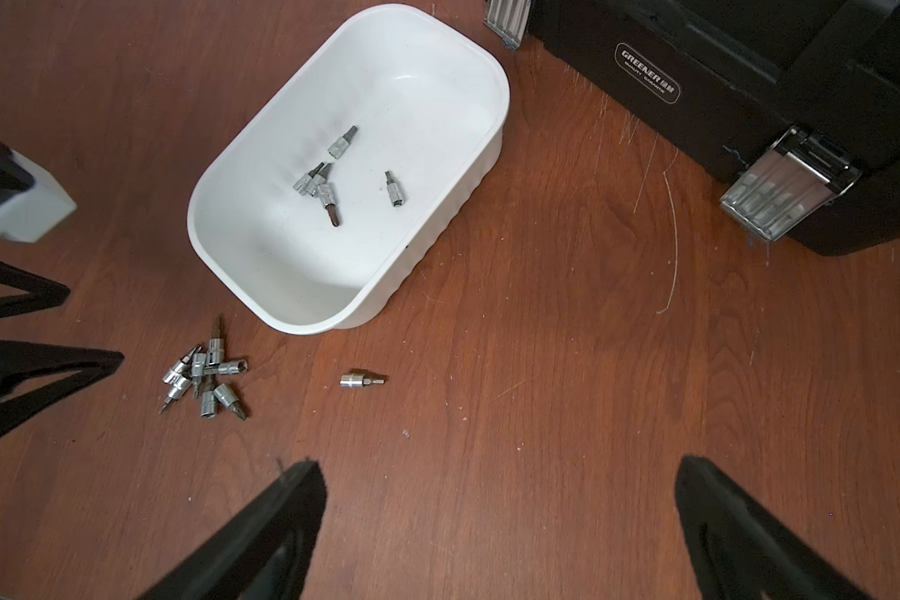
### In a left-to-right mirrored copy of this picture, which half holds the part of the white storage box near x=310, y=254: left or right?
right

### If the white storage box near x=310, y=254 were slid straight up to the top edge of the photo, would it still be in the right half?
no

